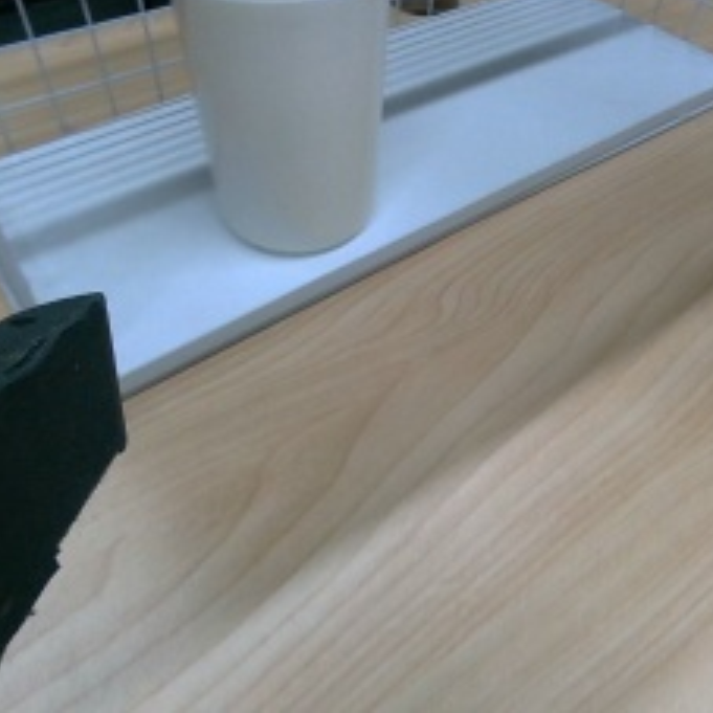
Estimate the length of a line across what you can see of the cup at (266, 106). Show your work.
Real span ≈ 6.2 cm
Opposite edges: (199, 106), (381, 106)
Apparent span = 381 - 199 = 182 px
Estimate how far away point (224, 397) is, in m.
0.243
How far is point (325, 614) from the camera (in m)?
0.195
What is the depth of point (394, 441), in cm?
23.4
